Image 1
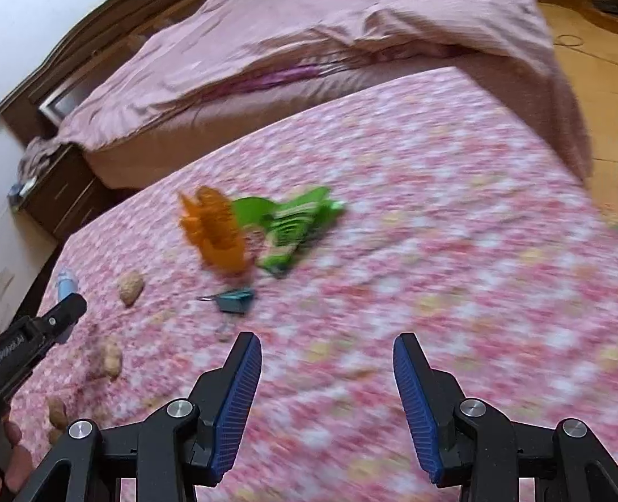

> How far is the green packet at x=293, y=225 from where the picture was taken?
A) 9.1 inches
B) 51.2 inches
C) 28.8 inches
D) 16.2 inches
A
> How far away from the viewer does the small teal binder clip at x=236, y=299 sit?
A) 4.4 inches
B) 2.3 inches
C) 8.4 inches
C
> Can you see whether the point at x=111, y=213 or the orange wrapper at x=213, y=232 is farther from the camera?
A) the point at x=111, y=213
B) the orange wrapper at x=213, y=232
A
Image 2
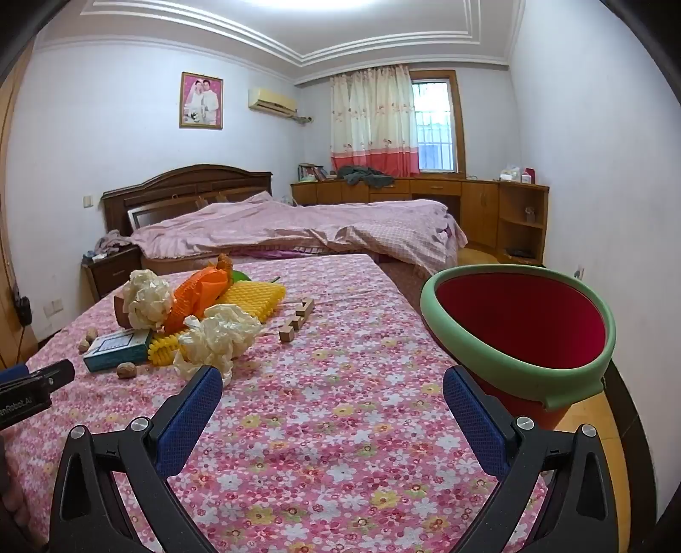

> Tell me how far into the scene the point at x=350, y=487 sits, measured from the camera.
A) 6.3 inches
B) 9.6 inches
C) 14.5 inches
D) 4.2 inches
D
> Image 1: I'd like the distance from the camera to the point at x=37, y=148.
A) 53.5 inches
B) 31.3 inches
A
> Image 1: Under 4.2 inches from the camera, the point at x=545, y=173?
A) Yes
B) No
B
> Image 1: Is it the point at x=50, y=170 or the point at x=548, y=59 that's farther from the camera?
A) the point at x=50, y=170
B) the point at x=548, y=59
A
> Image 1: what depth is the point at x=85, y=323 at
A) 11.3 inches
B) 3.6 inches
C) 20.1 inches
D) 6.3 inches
A
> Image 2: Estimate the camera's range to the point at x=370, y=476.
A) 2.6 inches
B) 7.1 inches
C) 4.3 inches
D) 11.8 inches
C
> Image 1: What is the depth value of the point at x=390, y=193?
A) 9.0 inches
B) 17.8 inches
A
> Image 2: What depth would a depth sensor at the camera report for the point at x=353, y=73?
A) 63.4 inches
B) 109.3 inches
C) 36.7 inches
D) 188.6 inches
B
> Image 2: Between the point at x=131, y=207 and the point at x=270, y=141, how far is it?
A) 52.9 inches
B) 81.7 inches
B
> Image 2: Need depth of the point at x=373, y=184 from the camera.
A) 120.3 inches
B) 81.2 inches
A
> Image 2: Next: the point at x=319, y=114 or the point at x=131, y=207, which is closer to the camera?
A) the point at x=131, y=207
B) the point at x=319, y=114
A
